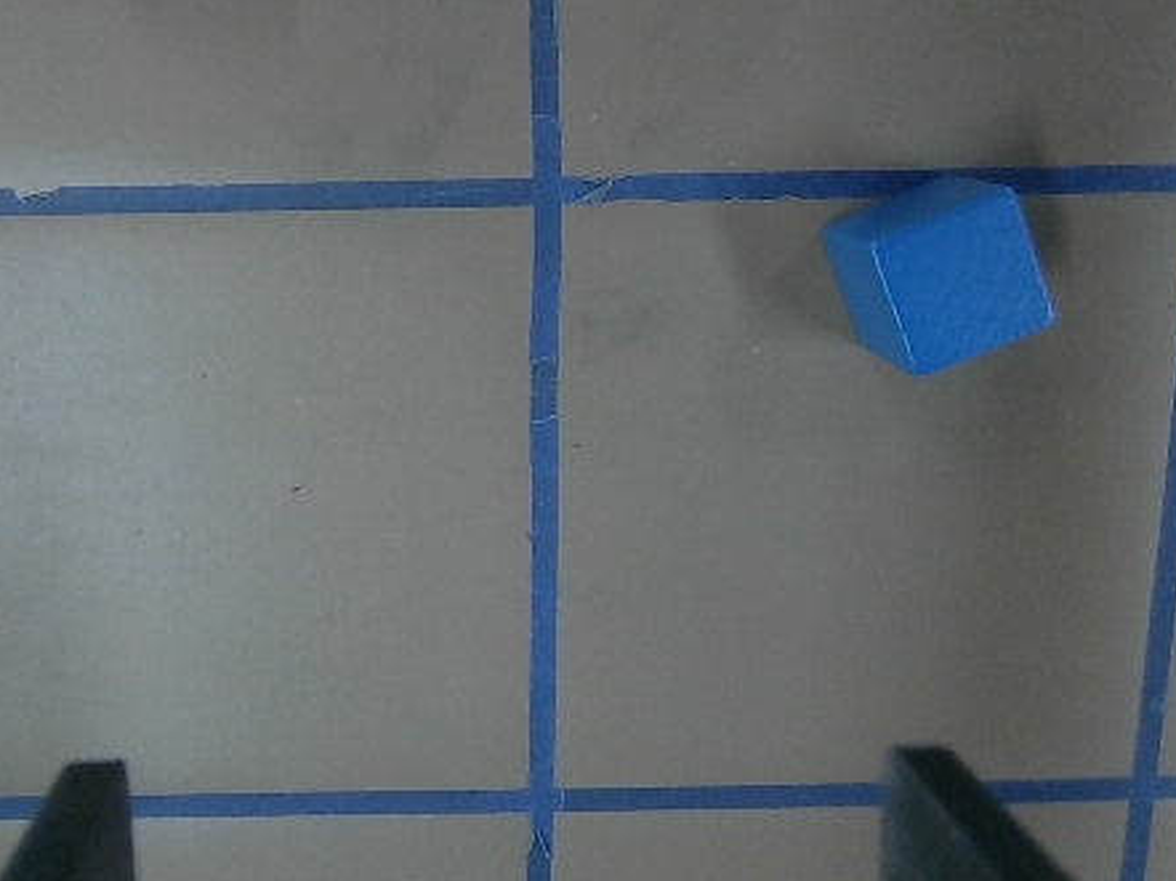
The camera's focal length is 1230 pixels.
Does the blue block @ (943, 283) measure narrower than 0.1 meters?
yes

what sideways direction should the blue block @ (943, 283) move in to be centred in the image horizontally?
left

